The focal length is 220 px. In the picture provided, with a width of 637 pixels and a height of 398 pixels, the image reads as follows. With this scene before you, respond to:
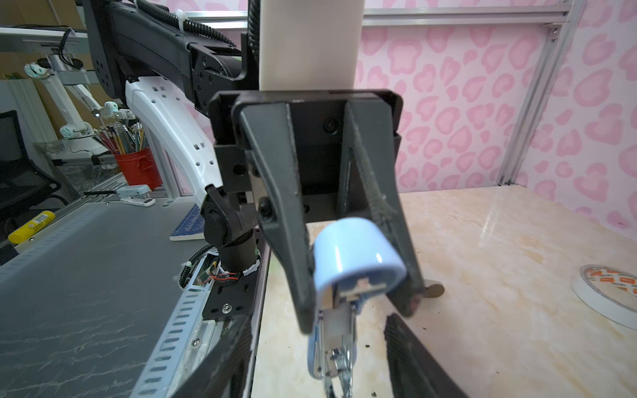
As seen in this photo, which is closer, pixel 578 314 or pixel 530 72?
pixel 578 314

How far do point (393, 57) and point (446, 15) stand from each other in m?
0.13

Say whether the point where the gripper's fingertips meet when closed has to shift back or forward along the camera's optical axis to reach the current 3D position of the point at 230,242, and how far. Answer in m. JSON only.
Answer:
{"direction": "forward", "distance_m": 0.223}

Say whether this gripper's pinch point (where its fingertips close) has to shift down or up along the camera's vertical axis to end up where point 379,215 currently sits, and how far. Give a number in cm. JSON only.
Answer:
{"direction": "up", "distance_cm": 4.6}

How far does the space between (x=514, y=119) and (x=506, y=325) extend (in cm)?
61.1

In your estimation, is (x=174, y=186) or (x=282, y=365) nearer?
(x=282, y=365)

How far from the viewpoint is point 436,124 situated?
25.37 inches

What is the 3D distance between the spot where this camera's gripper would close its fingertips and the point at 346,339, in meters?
0.02

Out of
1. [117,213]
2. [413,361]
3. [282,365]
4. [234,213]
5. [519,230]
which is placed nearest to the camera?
[413,361]

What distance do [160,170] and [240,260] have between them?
0.42m

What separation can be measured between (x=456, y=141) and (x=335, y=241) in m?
0.76

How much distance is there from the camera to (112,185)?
733 millimetres

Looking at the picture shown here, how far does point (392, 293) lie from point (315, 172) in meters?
0.08

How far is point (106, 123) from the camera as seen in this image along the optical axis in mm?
621

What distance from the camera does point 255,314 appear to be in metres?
0.32

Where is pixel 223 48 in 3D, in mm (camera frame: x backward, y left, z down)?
(-234, 98, -148)

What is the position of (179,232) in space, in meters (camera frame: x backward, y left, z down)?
(-0.480, 0.296, 0.068)

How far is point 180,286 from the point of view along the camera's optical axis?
36.7 centimetres

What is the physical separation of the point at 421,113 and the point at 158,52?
2.002 ft

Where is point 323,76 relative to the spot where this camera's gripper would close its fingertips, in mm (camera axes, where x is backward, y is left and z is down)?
(-23, -5, -111)

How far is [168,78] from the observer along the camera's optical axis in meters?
0.26

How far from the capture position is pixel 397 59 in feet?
1.86

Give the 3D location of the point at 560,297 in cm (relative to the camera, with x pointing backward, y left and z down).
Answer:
(-33.2, -36.4, 13.7)

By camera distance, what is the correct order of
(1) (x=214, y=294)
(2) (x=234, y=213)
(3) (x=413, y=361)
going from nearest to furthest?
(3) (x=413, y=361)
(2) (x=234, y=213)
(1) (x=214, y=294)

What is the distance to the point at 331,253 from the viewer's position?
58 mm

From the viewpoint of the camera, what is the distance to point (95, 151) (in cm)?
94.2

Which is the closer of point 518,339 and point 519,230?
point 518,339
